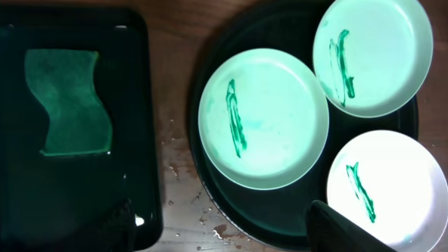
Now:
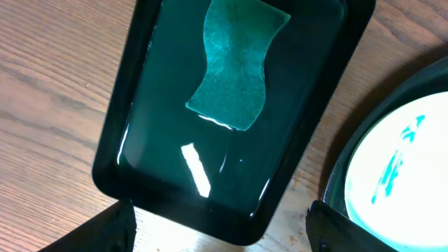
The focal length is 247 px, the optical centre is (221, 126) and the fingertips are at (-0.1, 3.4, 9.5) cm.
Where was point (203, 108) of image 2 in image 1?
[59, 149]
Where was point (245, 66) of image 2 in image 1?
[79, 102]
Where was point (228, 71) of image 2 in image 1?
[65, 110]
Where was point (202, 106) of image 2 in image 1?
[57, 147]
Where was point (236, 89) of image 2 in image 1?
[79, 122]
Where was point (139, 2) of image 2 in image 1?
out of view
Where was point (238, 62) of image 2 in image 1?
[71, 100]
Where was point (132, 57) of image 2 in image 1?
out of view
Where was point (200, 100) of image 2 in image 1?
[53, 143]
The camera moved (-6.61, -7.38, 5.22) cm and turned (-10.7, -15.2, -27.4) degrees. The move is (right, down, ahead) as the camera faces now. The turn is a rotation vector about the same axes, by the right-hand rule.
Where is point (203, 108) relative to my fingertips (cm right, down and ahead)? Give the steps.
In image 1: (59, 149)
Lens distortion: small
Corrected for the turn = (59, 149) rotated by (10.7, 15.2, 27.4) degrees = (153, 49)
Disparity in y = 49 - 108 = -59 px
Pixels from centre = 49 - 126 = -77 px
Depth = (focal length * move down - pixels from centre * move ahead) / disparity = (247 * (-7.38) - (-77) * 5.22) / (-59) = (-1822.86 - (-401.94)) / (-59) = -1420.92 / (-59) = 24.1 cm
Right of the camera = (x - centre x) * depth / focal length = (203 - 221) * 24.1 / 247 = -1.8 cm
Down from the camera = (y - centre y) * depth / focal length = (108 - 126) * 24.1 / 247 = -1.8 cm
From the fingertips = (right, down, depth) - fingertips = (-1.8, -1.8, 24.1) - (-0.1, 3.4, 9.5) = (-1.7, -5.2, 14.6) cm
Between the fingers? no
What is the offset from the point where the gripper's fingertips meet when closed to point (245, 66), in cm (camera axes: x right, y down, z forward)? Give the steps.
In image 1: (79, 102)
Lens distortion: small
Corrected for the turn = (79, 102) rotated by (10.7, 15.2, 27.4) degrees = (184, 14)
Disparity in x = 184 - 245 = -61 px
Pixels from centre = 184 - 221 = -37 px
Depth = (focal length * move right - pixels from centre * move ahead) / disparity = (247 * (-6.61) - (-37) * 5.22) / (-61) = (-1632.67 - (-193.14)) / (-61) = -1439.53 / (-61) = 23.6 cm
Right of the camera = (x - centre x) * depth / focal length = (245 - 221) * 23.6 / 247 = 2.3 cm
Down from the camera = (y - centre y) * depth / focal length = (66 - 126) * 23.6 / 247 = -5.7 cm
From the fingertips = (right, down, depth) - fingertips = (2.3, -5.7, 23.6) - (-0.1, 3.4, 9.5) = (2.4, -9.1, 14.1) cm
Between the fingers? no
